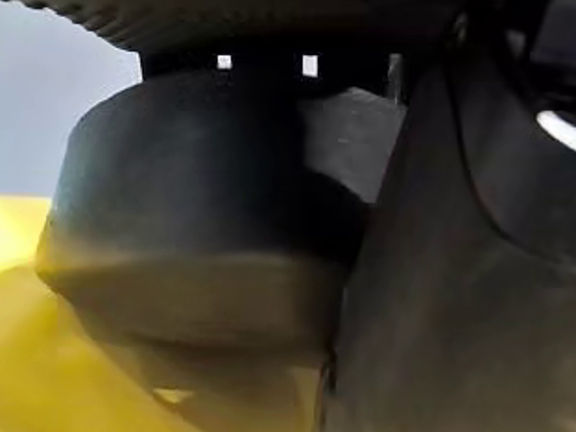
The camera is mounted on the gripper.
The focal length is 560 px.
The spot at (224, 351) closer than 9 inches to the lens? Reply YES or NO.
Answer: YES
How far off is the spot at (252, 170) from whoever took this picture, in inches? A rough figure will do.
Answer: 3 inches
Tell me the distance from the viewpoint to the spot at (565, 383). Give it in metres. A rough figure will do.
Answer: 0.06 metres
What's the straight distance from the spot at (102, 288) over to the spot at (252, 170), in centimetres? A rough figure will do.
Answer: 3 centimetres
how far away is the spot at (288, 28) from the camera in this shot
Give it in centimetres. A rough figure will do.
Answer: 7 centimetres
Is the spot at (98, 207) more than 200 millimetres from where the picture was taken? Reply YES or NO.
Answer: NO
